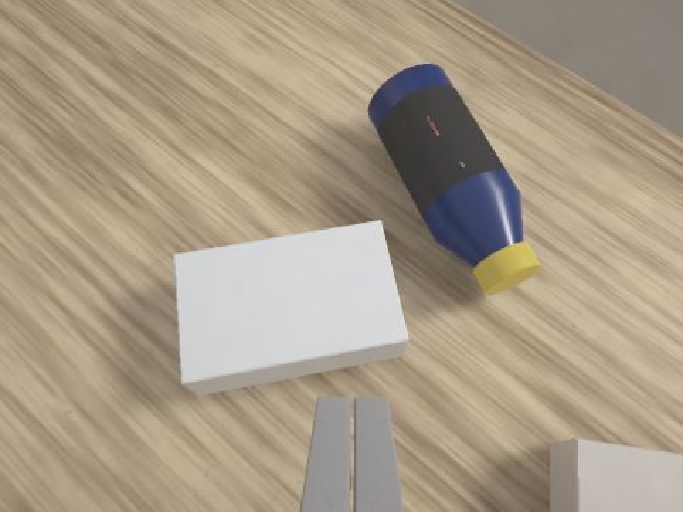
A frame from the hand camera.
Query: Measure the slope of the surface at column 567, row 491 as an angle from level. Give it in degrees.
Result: 90 deg
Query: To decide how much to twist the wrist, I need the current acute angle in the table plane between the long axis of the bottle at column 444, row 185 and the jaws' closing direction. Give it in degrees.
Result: 67 deg
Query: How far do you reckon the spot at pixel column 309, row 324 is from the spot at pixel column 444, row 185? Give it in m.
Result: 0.093 m
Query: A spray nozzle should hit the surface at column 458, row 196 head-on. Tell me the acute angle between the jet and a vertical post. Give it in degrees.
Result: 30 deg
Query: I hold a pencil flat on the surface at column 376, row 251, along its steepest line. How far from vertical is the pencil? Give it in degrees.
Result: 90 deg
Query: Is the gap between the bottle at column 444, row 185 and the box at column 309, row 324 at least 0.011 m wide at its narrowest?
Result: Yes
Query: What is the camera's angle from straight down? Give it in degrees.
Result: 23 deg
